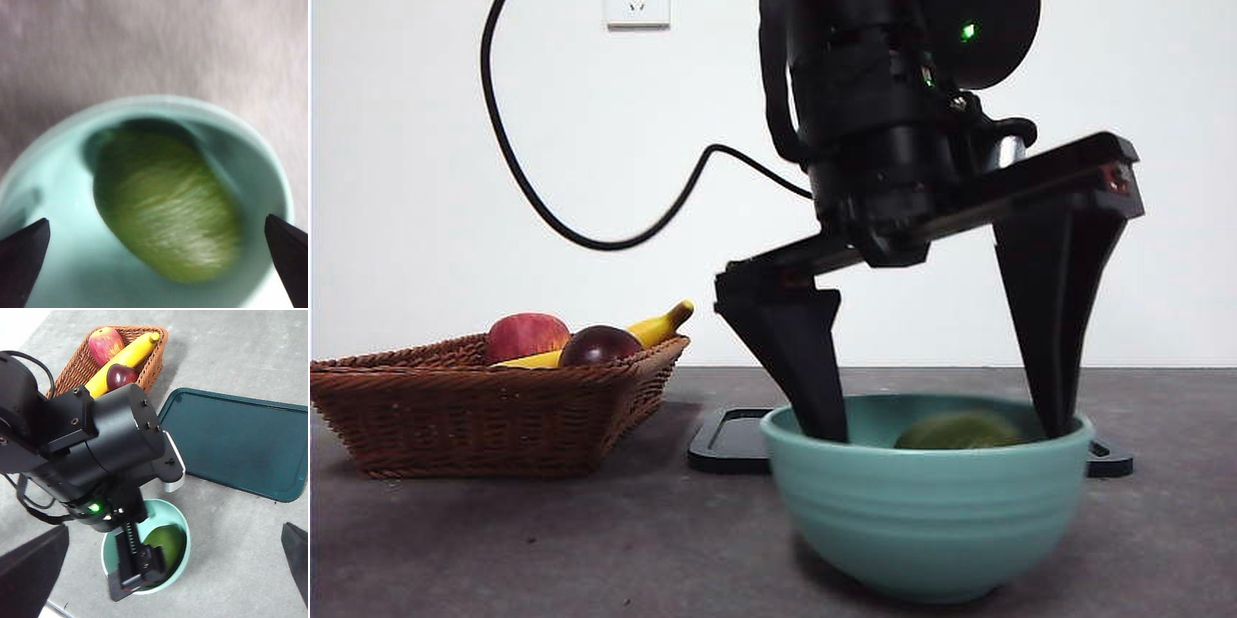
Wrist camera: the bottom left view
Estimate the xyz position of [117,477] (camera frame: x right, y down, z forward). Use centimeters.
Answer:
(-3.4, 1.2, 27.7)

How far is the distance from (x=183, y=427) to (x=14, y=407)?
0.343 metres

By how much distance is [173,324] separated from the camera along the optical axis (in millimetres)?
660

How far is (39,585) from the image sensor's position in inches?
4.14

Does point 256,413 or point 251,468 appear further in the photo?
point 256,413

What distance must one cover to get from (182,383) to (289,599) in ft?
1.331

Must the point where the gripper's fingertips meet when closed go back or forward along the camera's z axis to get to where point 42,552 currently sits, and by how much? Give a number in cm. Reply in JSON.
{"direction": "back", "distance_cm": 1.8}

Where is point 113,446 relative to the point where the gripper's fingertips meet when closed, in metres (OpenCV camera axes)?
(-0.040, -0.043, 0.100)

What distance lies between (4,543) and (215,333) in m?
0.565

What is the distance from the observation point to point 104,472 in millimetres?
241

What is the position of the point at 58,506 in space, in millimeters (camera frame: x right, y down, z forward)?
(-166, 74, 519)

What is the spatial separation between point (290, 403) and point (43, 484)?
15.19 inches

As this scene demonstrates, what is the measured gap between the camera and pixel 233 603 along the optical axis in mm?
351

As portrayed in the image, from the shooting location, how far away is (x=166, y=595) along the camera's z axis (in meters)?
0.384

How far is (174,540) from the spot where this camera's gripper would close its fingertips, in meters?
0.267

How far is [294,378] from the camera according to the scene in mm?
477

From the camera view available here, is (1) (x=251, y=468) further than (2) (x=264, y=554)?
Yes

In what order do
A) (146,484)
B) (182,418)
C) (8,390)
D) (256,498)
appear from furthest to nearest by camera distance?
1. (182,418)
2. (146,484)
3. (256,498)
4. (8,390)

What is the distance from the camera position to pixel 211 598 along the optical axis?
14.31 inches

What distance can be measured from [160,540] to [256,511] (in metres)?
0.139

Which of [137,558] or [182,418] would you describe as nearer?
[137,558]

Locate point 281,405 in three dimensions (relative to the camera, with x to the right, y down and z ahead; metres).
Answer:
(0.206, -0.095, 0.453)

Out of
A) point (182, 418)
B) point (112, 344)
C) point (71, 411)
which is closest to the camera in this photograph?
point (71, 411)

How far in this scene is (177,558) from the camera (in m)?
0.371

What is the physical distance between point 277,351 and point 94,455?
44.6cm

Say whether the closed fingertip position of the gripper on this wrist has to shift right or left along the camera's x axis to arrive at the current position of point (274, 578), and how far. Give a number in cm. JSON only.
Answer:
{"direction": "right", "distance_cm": 13.8}

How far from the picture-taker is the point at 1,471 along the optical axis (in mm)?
223
